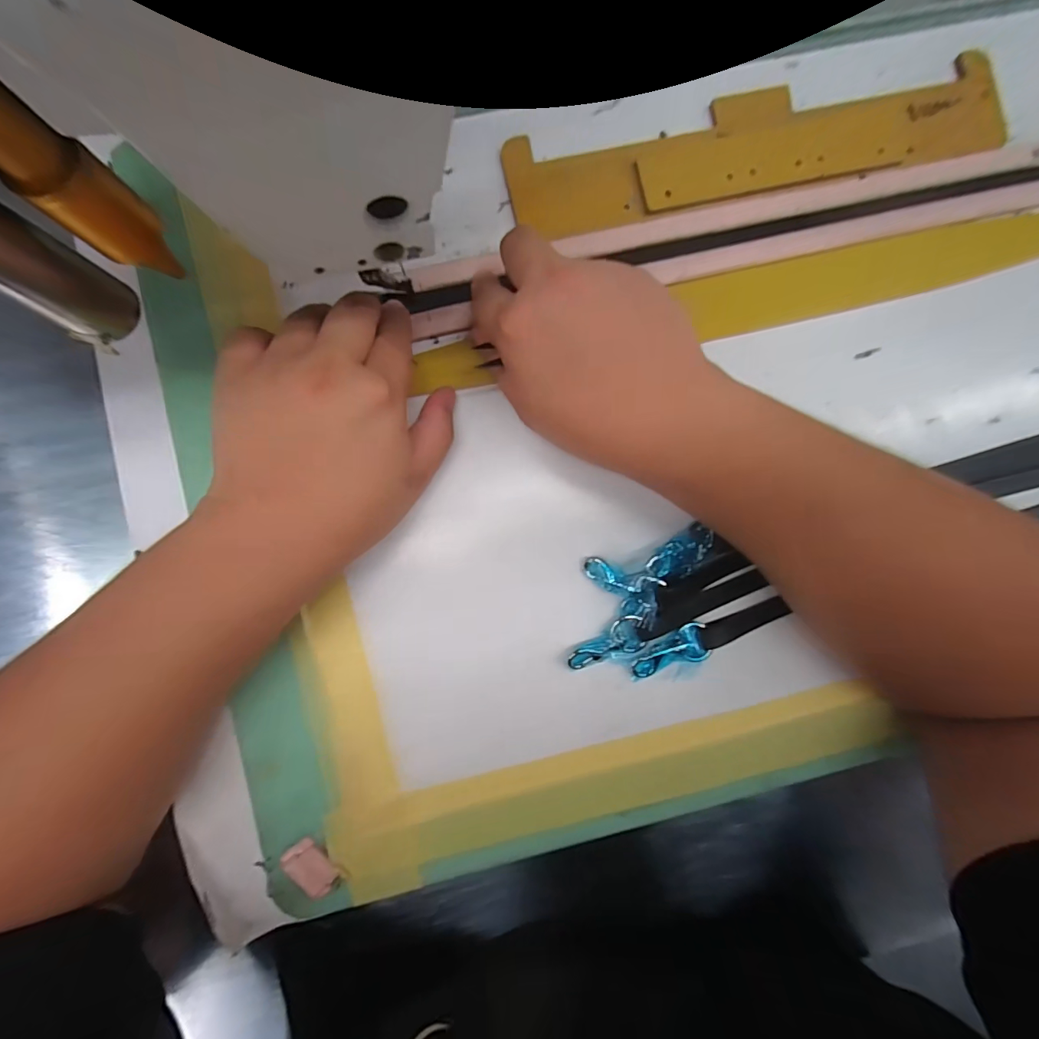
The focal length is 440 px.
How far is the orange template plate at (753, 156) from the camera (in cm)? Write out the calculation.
Edges: (508, 195), (999, 99)
True span ≈ 31.3 cm
Span in the image = sqrt((999 - 508)^2 + (195 - 99)^2) = 500 px
Distance from the camera = focal length * true span / span in the image = 440 * 31.3 / 500 = 27.5 cm
